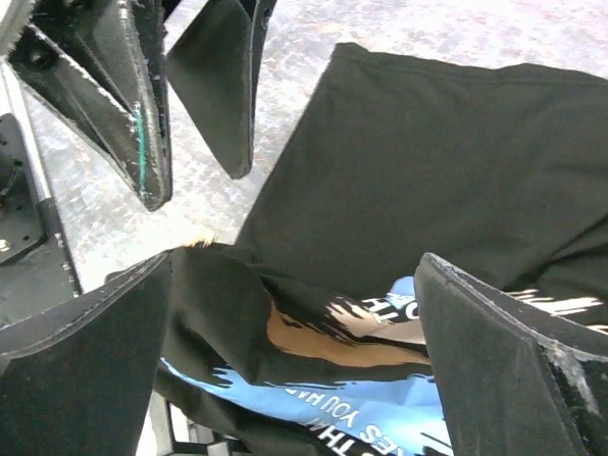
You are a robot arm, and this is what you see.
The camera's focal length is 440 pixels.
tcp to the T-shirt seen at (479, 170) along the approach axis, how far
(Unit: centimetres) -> approx. 16.1 centimetres
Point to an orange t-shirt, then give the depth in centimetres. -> not in frame
